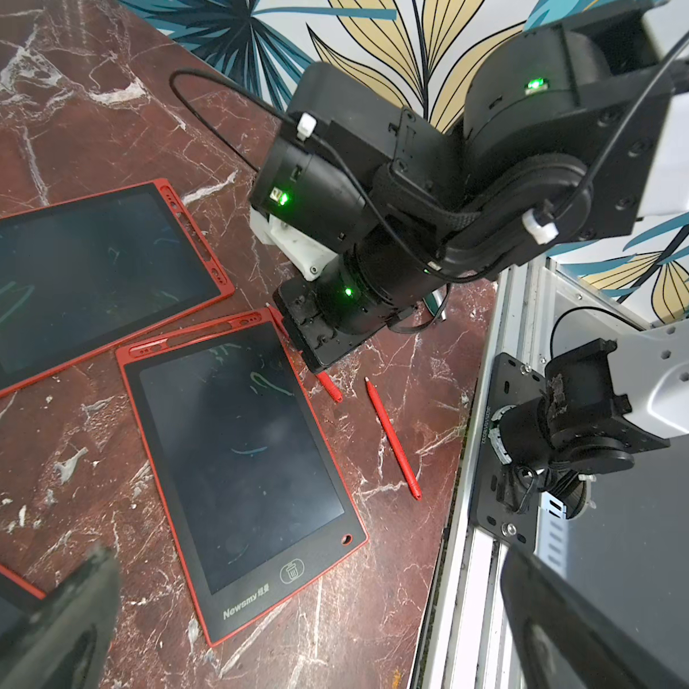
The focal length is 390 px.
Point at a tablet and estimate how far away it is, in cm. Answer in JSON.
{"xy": [37, 288], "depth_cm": 32.3}
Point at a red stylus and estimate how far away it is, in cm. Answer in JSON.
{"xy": [377, 403], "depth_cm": 39.1}
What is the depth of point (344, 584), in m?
0.316
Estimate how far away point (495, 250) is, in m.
0.168
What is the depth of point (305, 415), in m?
0.360
